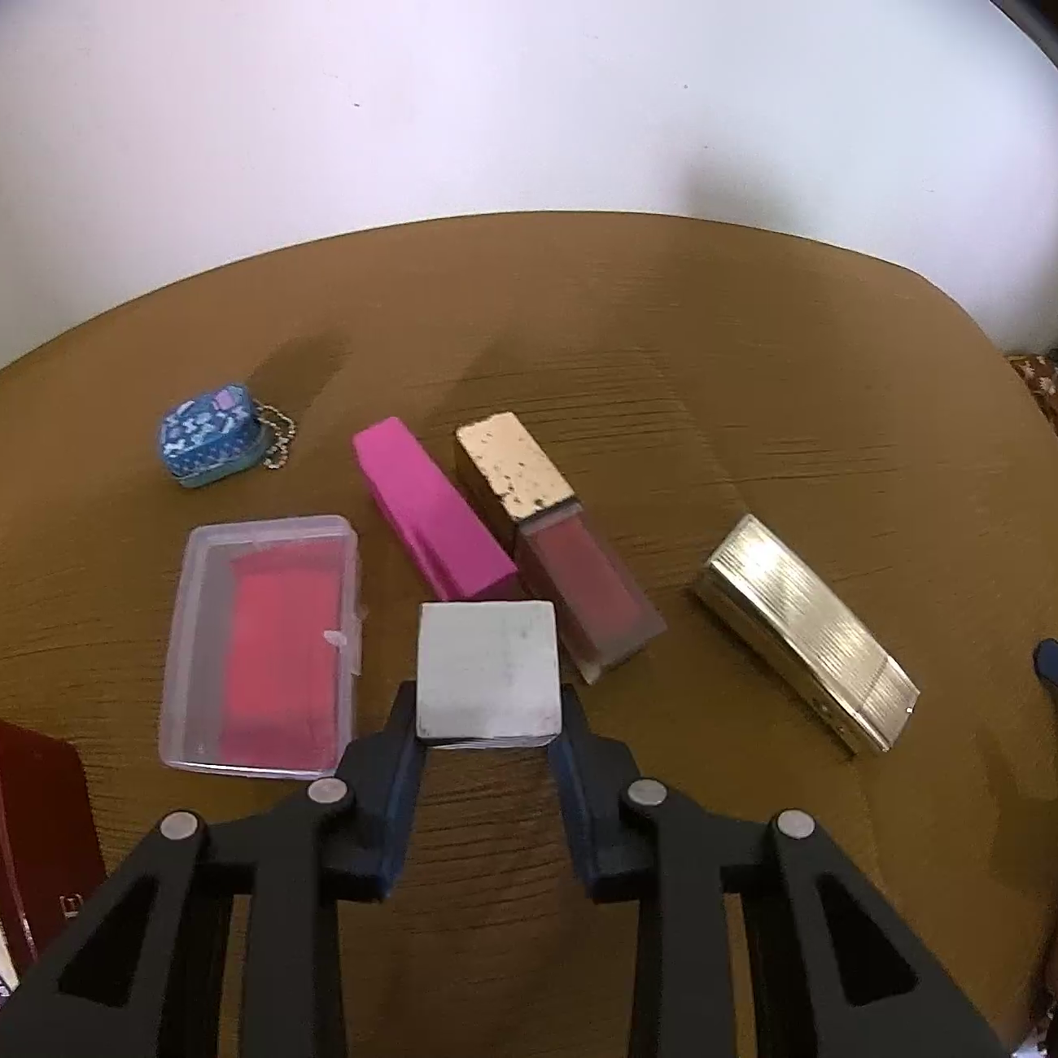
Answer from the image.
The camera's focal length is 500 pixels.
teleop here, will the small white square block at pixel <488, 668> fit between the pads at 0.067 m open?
Yes
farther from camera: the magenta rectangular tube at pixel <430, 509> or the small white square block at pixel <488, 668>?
The magenta rectangular tube
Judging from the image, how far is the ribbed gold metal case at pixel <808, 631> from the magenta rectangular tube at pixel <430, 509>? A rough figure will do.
0.11 m
